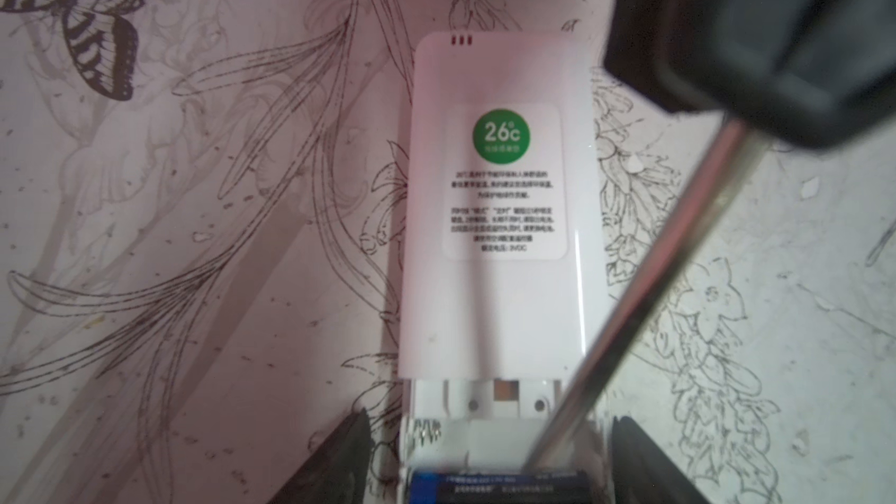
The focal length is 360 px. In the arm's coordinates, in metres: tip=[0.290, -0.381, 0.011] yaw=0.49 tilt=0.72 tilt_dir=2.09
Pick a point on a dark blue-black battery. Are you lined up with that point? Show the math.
Dark blue-black battery: at (446, 496)
Spot straight below the gripper: (484, 440)
Offset right in the picture ≈ -0.008 m
Offset up in the picture ≈ -0.009 m
Picture right, in the arm's axes = (cos(yaw), sin(yaw)) = (cos(0.49), sin(0.49)) = (0.882, 0.471)
Picture up, in the arm's axes = (-sin(yaw), cos(yaw)) = (-0.471, 0.882)
Move = offset right × picture right + offset up × picture up = -0.008 × (0.882, 0.471) + (-0.009) × (-0.471, 0.882) = (-0.003, -0.012) m
New position = tip + move = (0.290, -0.381) + (-0.003, -0.012) = (0.287, -0.393) m
Length of the move = √((-0.003)² + (-0.012)²) = 0.012 m
Lined up (within 0.02 m)? 0.012 < 0.02, so yes
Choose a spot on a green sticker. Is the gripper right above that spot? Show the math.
Green sticker: at (499, 132)
Spot straight below the gripper: (484, 440)
Offset right in the picture ≈ 0.005 m
Offset up in the picture ≈ 0.075 m
Picture right, in the arm's axes = (cos(yaw), sin(yaw)) = (cos(0.49), sin(0.49)) = (0.882, 0.471)
Picture up, in the arm's axes = (-sin(yaw), cos(yaw)) = (-0.471, 0.882)
Move = offset right × picture right + offset up × picture up = 0.005 × (0.882, 0.471) + 0.075 × (-0.471, 0.882) = (-0.031, 0.069) m
New position = tip + move = (0.290, -0.381) + (-0.031, 0.069) = (0.259, -0.312) m
Length of the move = √((-0.031)² + 0.069²) = 0.076 m
Lined up (within 0.02 m)? 0.076 ≥ 0.02, so no
